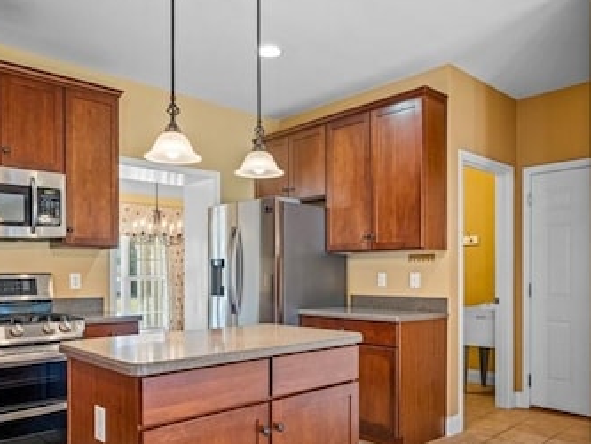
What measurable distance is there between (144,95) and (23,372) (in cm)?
244

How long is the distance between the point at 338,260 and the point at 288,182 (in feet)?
2.80

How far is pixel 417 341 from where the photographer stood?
3611 millimetres

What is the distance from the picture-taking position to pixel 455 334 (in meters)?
3.91

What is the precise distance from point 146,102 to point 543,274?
12.2 ft

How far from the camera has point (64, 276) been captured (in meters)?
3.76

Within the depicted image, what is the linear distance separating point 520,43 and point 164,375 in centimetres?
333

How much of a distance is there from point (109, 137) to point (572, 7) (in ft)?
10.2

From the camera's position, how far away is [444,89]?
408 cm

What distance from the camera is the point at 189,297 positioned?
4932mm

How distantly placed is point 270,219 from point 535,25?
2.23 meters

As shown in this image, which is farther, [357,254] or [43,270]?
[357,254]

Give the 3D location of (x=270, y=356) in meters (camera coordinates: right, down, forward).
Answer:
(-0.10, 0.54, 2.02)

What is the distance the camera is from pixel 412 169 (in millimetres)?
3867

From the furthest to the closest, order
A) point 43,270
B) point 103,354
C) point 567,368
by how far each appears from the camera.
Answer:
point 567,368, point 43,270, point 103,354

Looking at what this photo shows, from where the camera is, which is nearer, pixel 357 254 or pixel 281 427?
pixel 281 427

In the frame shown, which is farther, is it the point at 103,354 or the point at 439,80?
the point at 439,80

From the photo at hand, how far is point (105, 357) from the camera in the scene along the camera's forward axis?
1.74 meters

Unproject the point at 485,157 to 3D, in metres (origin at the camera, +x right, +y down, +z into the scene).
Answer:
(1.57, -0.51, 4.41)

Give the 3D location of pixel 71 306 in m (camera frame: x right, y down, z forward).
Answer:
(-1.65, 0.63, 3.76)

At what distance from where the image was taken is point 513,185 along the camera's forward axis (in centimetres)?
476

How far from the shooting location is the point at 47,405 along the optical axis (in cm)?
301

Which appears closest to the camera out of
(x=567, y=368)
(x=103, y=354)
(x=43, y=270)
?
(x=103, y=354)
